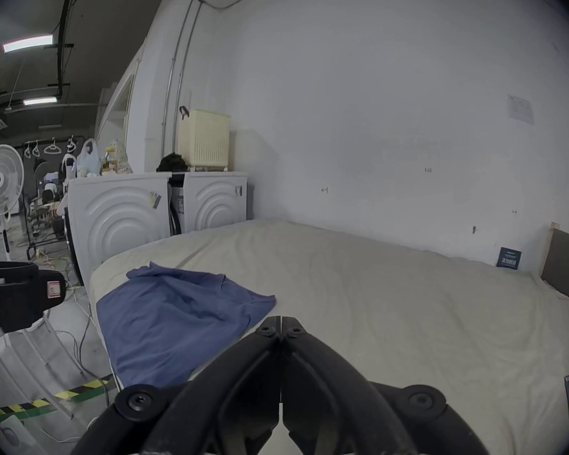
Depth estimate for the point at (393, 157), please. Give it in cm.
104.3 centimetres.
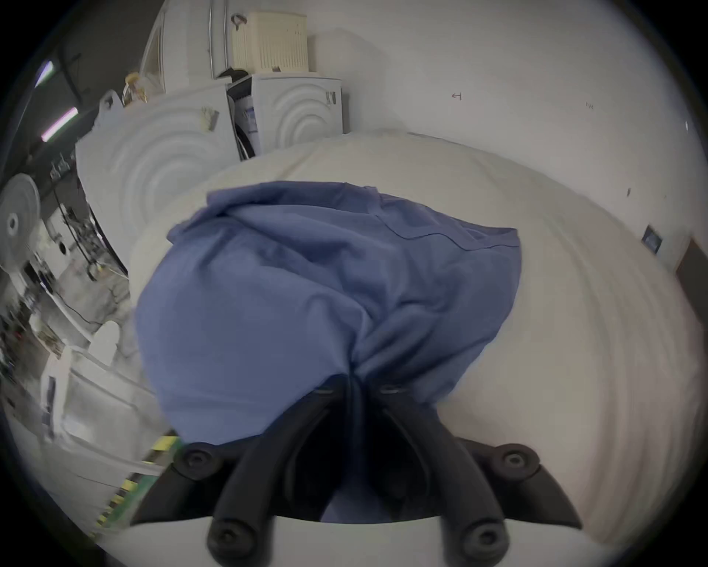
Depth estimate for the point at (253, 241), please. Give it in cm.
19.9 centimetres.
